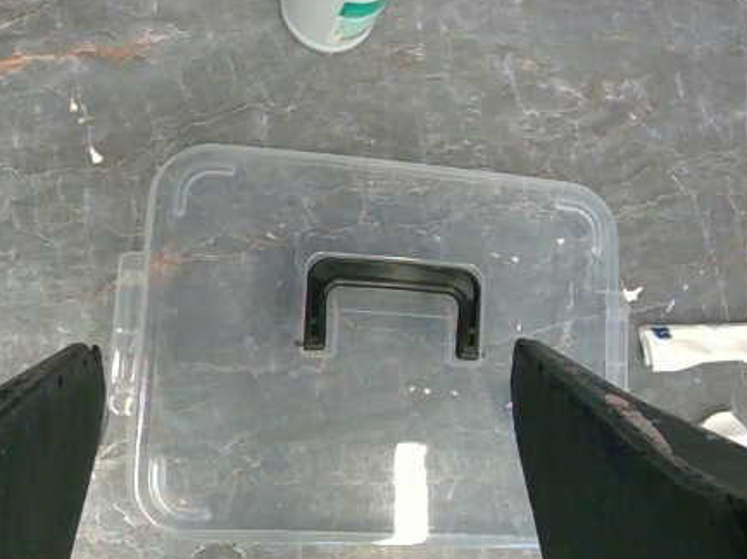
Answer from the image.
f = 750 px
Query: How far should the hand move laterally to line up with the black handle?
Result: right: 1.2 centimeters
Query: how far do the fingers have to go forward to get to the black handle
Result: 12.2 centimeters
